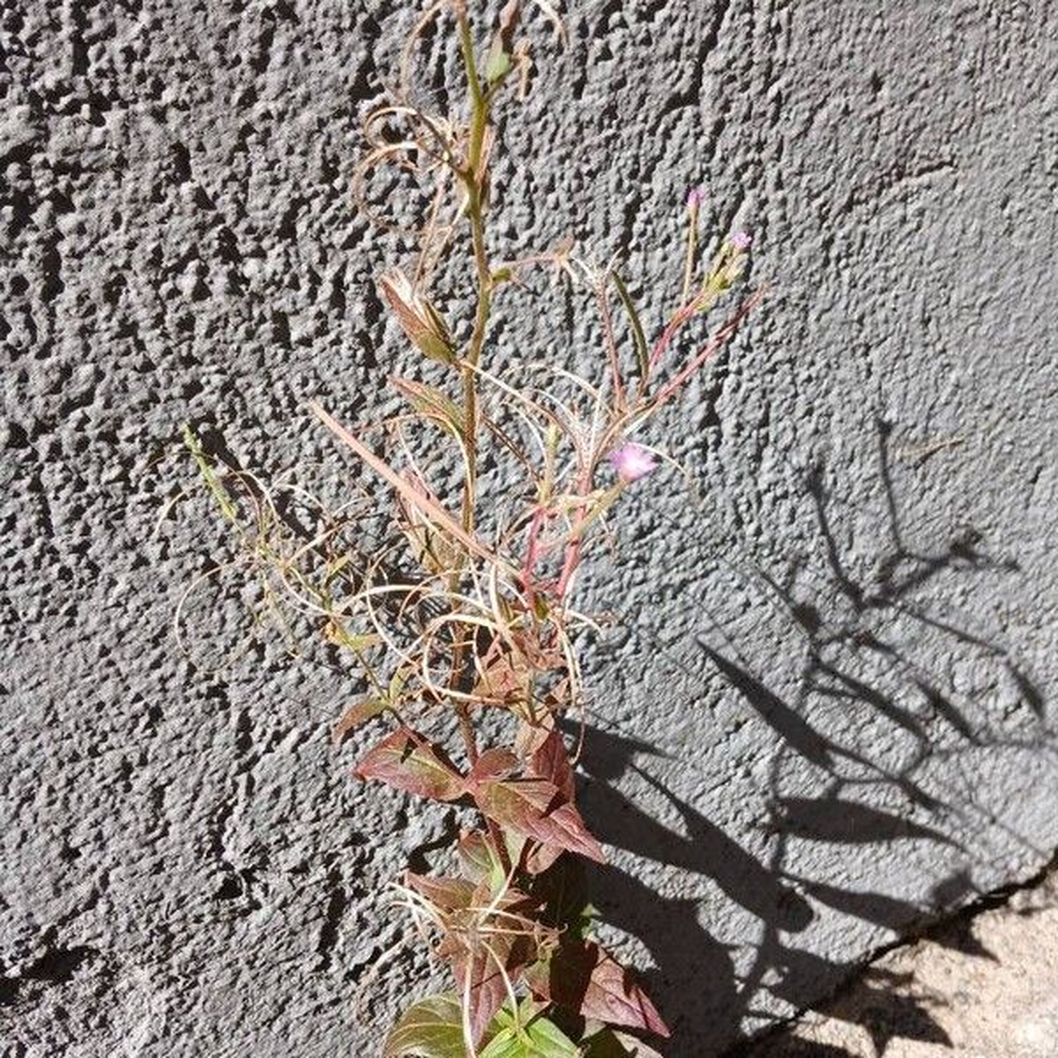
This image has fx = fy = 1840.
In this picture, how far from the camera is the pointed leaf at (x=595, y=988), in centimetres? ~59.3 centimetres
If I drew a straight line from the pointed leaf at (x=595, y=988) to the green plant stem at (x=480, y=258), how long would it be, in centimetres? ~25.5 centimetres
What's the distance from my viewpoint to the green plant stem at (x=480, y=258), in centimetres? ~46.3 centimetres
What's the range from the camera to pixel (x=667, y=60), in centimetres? ~54.1 centimetres
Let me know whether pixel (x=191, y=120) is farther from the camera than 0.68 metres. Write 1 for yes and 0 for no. 0
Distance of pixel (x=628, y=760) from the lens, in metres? ~0.671 metres
